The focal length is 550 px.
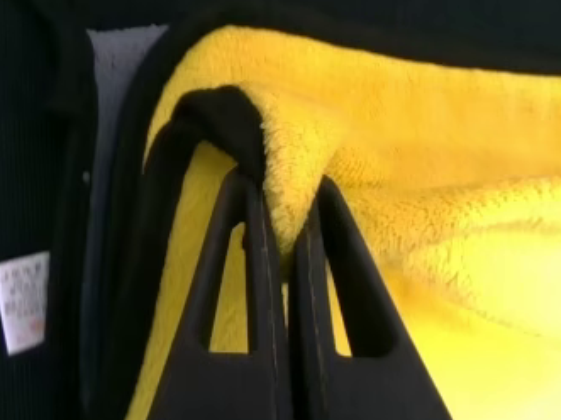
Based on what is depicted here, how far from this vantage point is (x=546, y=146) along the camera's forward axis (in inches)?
9.24

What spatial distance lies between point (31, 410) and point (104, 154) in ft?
0.245

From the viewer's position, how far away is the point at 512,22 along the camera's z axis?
248mm

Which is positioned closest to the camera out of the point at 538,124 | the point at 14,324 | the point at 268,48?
the point at 14,324

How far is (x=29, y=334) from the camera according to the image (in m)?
0.145

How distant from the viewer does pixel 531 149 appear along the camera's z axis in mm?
230

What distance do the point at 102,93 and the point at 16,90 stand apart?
2.5 cm

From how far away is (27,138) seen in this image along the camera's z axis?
0.494ft

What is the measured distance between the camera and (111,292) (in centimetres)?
15.1

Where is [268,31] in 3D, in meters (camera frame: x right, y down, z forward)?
(-0.004, -0.060, 0.183)

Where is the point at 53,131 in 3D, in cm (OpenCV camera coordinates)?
(-6.7, -2.3, 15.4)

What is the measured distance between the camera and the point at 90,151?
0.496ft

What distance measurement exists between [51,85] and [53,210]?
0.037 m

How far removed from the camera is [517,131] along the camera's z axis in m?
0.229

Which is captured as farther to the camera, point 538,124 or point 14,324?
point 538,124

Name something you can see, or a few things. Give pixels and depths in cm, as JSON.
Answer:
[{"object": "white label", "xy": [22, 302], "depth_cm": 14.5}]

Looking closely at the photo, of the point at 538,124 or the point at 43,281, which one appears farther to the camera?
the point at 538,124

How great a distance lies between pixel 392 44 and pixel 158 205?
0.113 metres
